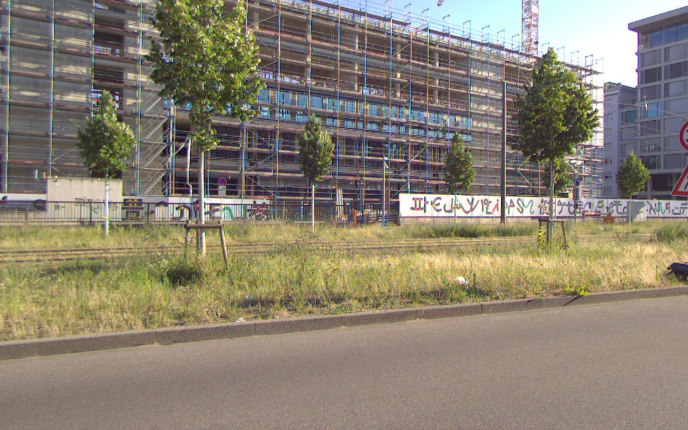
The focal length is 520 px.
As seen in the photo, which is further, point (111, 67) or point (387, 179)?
point (387, 179)

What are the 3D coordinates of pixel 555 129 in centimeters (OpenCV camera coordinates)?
(594, -233, 1429)

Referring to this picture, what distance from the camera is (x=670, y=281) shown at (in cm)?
871

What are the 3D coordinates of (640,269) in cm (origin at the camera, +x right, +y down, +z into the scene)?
(542, 96, 933)

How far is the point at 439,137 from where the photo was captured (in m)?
58.7

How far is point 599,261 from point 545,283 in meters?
3.54

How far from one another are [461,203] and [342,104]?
601 inches

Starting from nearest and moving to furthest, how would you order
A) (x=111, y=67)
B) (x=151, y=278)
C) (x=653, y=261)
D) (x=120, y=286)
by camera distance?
1. (x=120, y=286)
2. (x=151, y=278)
3. (x=653, y=261)
4. (x=111, y=67)

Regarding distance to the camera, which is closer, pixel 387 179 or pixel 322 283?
pixel 322 283

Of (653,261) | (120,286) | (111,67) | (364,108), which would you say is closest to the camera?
(120,286)

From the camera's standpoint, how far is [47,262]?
12.0 m

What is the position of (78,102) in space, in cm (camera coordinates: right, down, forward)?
(-1941, -793, 3857)

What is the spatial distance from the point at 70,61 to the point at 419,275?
131 ft

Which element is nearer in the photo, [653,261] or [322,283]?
[322,283]

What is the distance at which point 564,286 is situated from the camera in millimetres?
7741

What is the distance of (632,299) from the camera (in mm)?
7527

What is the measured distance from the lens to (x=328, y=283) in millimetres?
8195

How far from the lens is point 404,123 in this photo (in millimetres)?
56023

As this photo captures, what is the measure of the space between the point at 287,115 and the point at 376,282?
1667 inches

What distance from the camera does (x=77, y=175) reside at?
34.9 metres

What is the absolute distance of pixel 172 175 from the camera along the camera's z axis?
48.7 m

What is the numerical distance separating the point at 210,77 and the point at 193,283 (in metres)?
3.82

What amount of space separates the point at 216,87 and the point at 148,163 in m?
36.1
